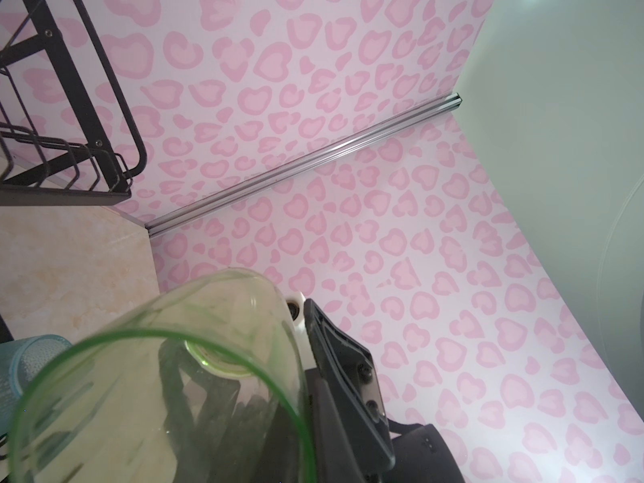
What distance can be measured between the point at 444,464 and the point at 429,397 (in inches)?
20.40

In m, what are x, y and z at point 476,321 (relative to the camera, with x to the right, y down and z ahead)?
(0.373, 0.182, 0.682)

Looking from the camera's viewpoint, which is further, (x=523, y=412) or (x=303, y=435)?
(x=523, y=412)

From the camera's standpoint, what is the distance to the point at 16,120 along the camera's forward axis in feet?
1.256

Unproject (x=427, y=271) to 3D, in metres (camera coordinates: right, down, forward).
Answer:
(0.267, 0.072, 0.714)

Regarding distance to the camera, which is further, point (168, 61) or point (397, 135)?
point (397, 135)

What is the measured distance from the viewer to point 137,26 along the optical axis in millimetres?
357

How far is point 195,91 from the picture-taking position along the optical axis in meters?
0.474

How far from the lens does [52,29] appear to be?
226mm

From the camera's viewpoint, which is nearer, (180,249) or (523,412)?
(523,412)

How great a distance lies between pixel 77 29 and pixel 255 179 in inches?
18.01

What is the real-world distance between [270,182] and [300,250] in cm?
20.4

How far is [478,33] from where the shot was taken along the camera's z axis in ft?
2.155

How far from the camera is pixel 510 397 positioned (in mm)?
641

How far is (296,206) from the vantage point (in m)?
0.766

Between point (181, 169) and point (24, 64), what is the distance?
0.297 m

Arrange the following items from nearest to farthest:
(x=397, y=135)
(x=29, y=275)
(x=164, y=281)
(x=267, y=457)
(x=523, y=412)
(x=267, y=457)
(x=29, y=275)
(x=523, y=412)
(x=164, y=281)
(x=397, y=135)

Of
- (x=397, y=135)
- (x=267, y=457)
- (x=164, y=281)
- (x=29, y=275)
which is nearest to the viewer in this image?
(x=267, y=457)

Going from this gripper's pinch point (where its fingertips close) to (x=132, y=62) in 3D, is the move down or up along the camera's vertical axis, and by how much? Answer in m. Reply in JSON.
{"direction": "up", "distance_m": 0.306}

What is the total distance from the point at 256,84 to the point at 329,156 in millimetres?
308

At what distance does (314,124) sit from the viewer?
26.60 inches

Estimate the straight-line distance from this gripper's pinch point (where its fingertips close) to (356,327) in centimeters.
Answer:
61.9

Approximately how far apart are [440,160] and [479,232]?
0.700 feet

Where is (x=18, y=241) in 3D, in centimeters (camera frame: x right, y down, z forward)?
(-44.2, -0.1, 36.3)

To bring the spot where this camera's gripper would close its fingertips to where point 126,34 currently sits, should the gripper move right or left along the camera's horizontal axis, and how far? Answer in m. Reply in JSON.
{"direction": "left", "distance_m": 0.268}

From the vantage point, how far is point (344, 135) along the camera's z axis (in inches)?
30.40

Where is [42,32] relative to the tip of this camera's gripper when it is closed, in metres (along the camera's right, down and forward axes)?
(-0.244, -0.226, 0.129)
